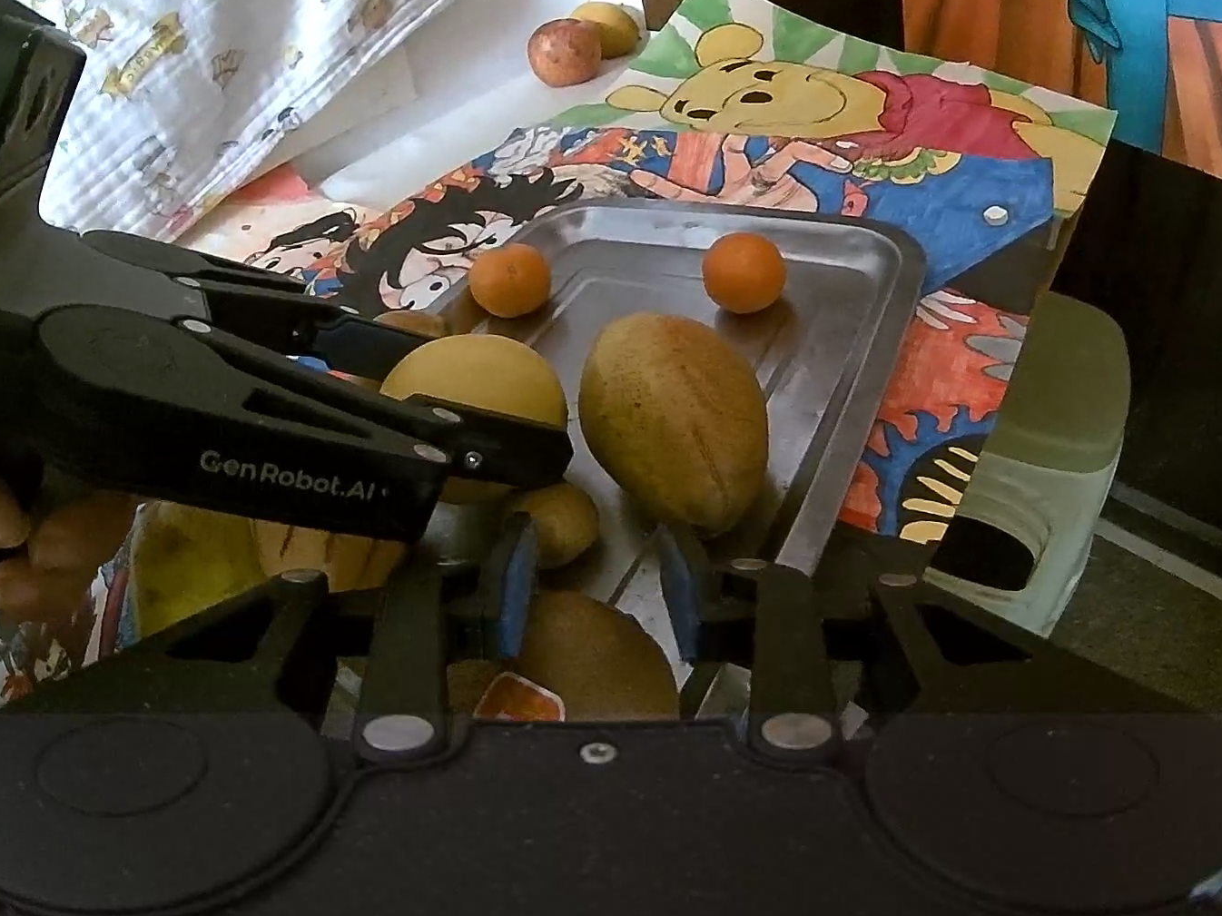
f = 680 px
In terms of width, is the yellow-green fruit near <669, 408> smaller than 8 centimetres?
yes

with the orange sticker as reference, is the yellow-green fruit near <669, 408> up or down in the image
up

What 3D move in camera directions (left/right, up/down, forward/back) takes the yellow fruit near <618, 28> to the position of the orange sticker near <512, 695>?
3.5 centimetres left; 38.1 centimetres down; 44.9 centimetres back

